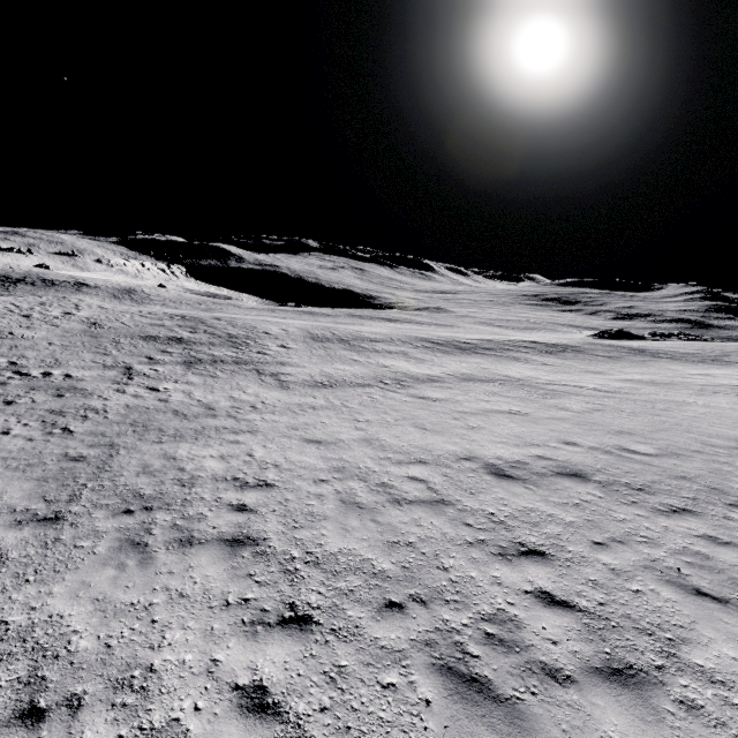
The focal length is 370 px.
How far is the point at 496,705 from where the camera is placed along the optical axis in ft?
13.0

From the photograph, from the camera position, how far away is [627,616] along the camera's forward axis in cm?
514

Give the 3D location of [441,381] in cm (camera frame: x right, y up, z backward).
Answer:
(444, -75, -2272)

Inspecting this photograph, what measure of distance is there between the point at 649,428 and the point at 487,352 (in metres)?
22.1

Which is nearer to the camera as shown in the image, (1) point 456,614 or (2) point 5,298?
(1) point 456,614

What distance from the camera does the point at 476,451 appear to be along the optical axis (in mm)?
11141

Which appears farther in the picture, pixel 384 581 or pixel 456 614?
pixel 384 581

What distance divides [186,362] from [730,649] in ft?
79.4

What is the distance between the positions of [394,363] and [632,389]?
15.0 m

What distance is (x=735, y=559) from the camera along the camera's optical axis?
20.9ft

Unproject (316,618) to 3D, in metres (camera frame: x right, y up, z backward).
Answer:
(-0.72, -3.41, -5.04)

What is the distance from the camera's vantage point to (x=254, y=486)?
8.79 metres

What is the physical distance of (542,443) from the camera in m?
11.9

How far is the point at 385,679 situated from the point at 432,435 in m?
8.67

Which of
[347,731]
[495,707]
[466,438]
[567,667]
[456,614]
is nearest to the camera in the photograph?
[347,731]

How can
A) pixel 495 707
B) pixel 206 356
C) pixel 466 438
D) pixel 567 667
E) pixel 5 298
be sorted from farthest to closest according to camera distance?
pixel 5 298
pixel 206 356
pixel 466 438
pixel 567 667
pixel 495 707

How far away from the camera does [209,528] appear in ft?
23.2

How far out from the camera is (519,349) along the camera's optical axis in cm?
3791

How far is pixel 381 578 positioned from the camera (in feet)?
19.1

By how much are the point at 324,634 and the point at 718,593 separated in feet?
19.5

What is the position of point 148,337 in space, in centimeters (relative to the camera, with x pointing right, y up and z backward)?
(-1677, 241, -2803)

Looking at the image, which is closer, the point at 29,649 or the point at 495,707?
the point at 495,707

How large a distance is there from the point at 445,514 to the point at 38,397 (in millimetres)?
17166
